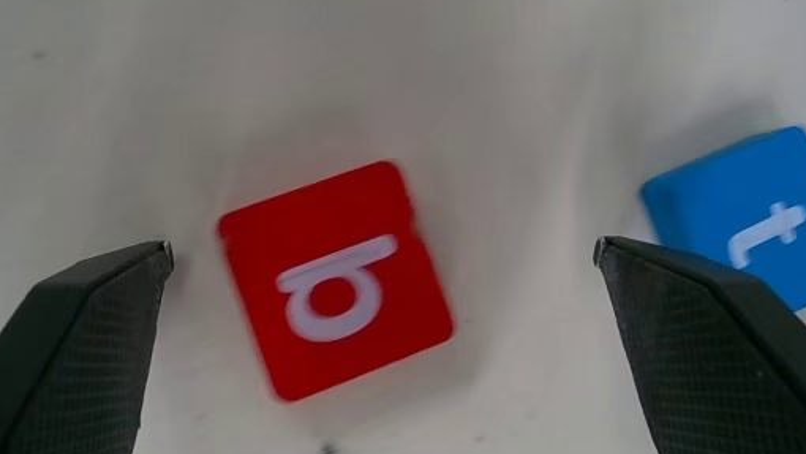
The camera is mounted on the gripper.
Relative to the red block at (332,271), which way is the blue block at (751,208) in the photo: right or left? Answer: Right
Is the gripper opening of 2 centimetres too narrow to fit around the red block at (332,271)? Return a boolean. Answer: True
